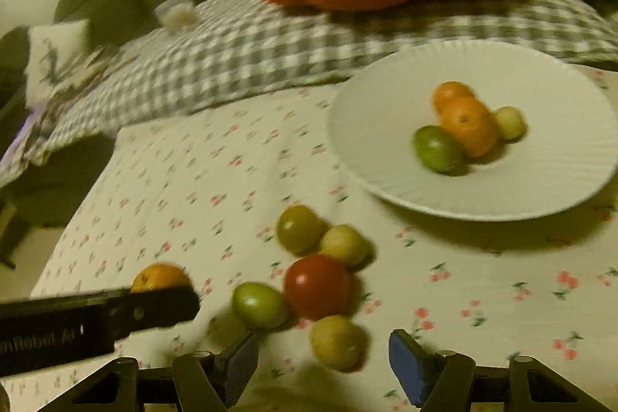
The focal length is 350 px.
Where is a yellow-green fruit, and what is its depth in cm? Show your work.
Location: (338, 343)
Edges: (314, 324), (359, 362)
Apparent size = √((359 − 314)² + (362 − 324)²) = 59 px
True size ≈ 3.1 cm
Depth = focal length × true size ÷ apparent size = 350 × 3.1 ÷ 59 = 18.4 cm
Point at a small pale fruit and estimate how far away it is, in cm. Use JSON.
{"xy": [511, 122], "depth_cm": 21.5}
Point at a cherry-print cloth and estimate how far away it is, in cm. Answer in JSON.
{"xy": [595, 290], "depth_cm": 15.3}
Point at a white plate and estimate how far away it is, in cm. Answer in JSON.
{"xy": [565, 158], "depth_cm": 18.3}
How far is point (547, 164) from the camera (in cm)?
19.2
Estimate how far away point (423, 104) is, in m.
0.263
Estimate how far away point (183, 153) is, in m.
0.370
